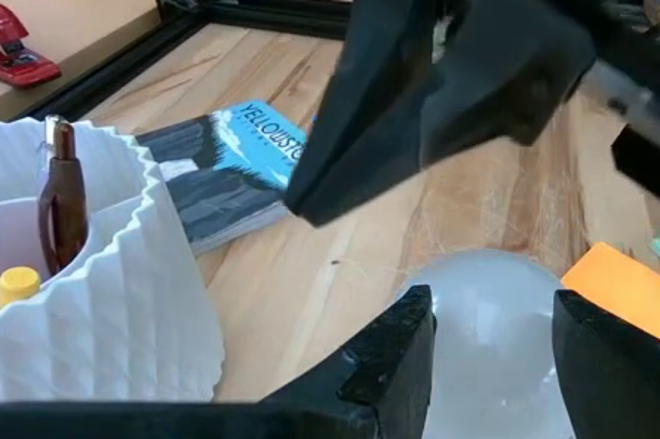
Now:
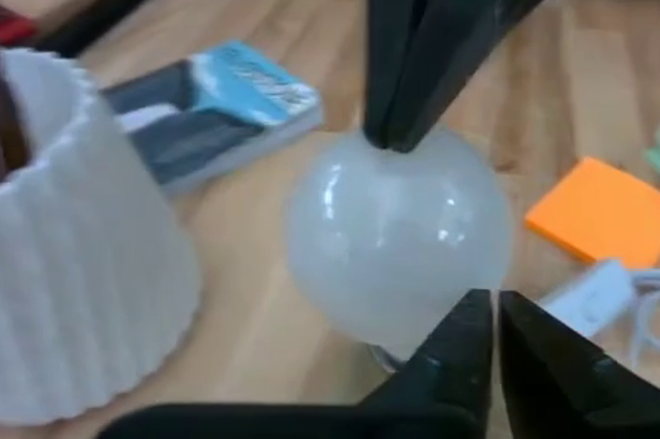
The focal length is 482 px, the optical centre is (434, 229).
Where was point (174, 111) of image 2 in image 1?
[196, 169]
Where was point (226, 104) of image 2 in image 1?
[249, 165]
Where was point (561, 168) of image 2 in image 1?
[572, 249]
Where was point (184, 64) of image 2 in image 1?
[207, 120]
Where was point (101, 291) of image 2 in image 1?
[142, 367]
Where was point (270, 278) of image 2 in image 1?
[291, 348]
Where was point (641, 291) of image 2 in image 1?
hidden
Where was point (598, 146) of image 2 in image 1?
[608, 231]
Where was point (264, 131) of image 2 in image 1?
hidden
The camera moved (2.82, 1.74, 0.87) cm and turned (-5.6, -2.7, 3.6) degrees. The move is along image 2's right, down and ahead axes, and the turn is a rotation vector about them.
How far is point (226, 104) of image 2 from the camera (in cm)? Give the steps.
Same point in image 1: (249, 165)
Lens distortion: small
Without the rotation = (249, 165) rotated by (5.6, 2.7, -3.6) degrees = (267, 129)
Shift in x = 267 − 226 = 41 px
Pixels from centre = 267 − 434 = -167 px
Depth = (focal length × move right − pixels from centre × move ahead) ÷ shift = (482 × 2.82 − (-167) × 0.87) ÷ 41 = (1359.24 − (-145.29)) ÷ 41 = 1504.53 ÷ 41 = 36.7 cm
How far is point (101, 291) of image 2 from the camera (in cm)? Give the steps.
Same point in image 1: (142, 367)
Lens distortion: small
Without the rotation = (142, 367) rotated by (5.6, 2.7, -3.6) degrees = (186, 331)
Shift in x = 186 − 101 = 85 px
Pixels from centre = 186 − 434 = -248 px
Depth = (focal length × move right − pixels from centre × move ahead) ÷ shift = (482 × 2.82 − (-248) × 0.87) ÷ 85 = (1359.24 − (-215.76)) ÷ 85 = 1575 ÷ 85 = 18.5 cm
